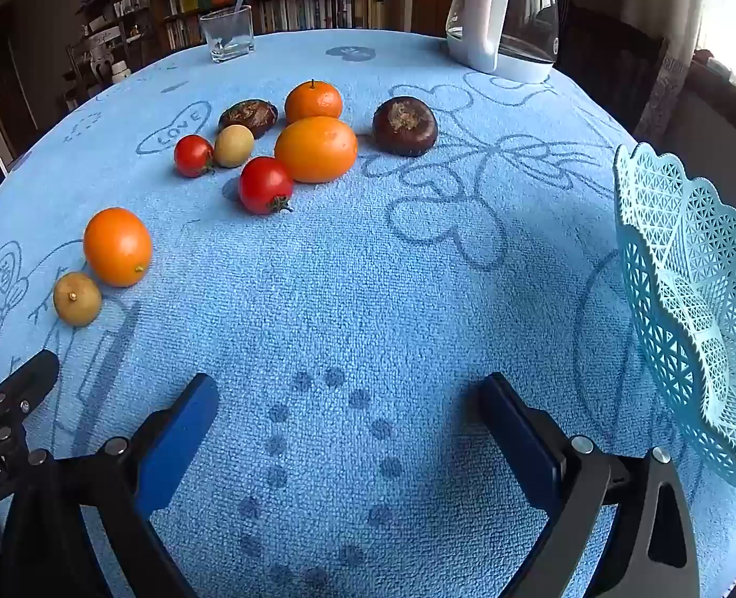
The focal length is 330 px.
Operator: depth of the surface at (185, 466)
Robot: About 8 cm.
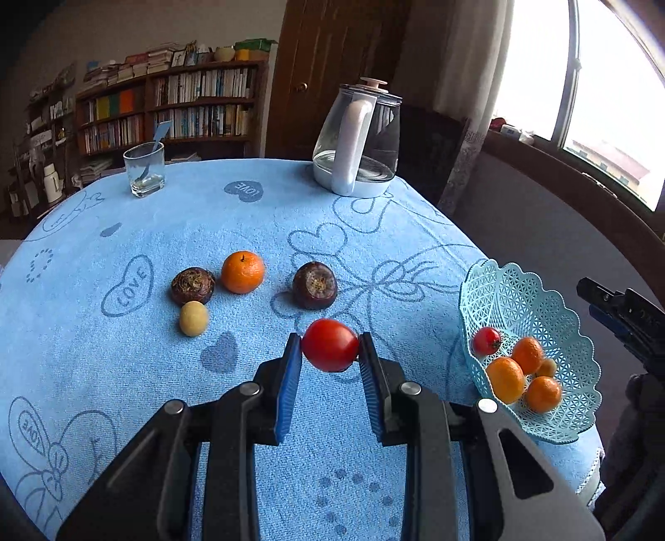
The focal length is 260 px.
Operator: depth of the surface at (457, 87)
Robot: About 82 cm.
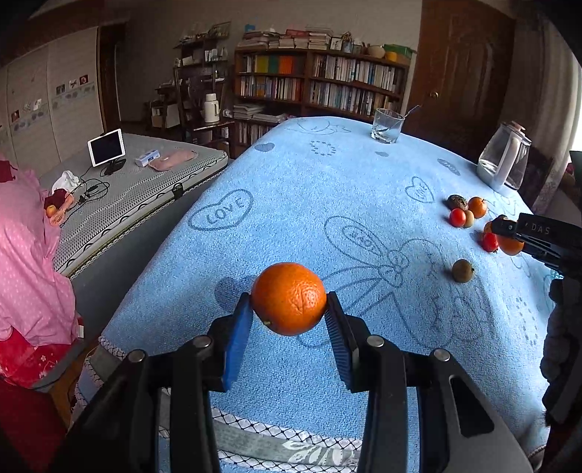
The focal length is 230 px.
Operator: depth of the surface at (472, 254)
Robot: About 24 cm.
